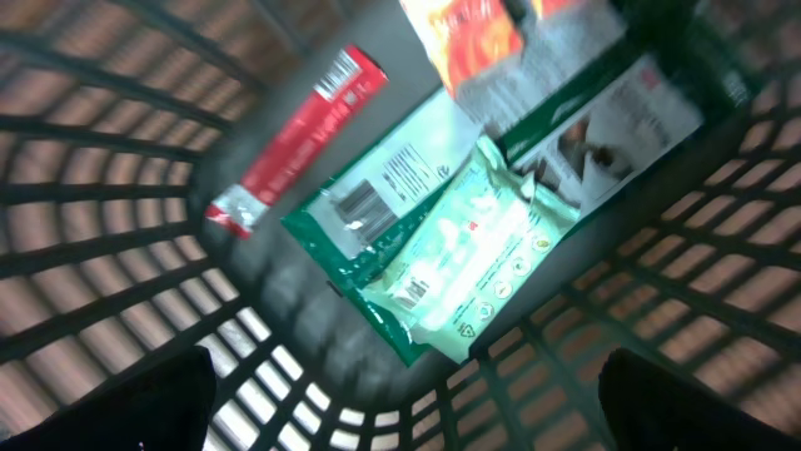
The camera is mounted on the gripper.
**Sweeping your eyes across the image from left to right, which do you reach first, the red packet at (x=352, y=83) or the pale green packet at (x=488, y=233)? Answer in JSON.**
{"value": "the red packet"}

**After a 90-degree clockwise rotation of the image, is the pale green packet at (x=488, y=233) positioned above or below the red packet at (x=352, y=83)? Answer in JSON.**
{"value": "below"}

